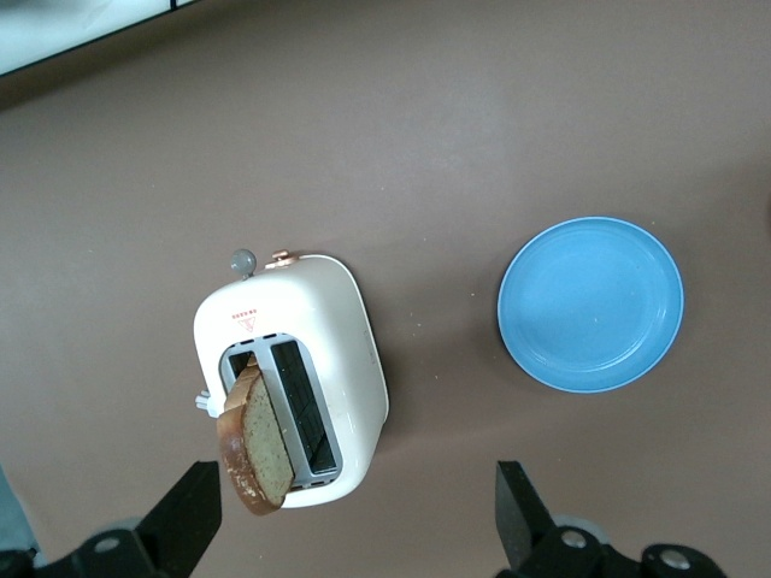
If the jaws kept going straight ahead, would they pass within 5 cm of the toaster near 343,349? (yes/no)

Yes

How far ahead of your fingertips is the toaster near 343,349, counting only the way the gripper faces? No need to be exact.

27 cm

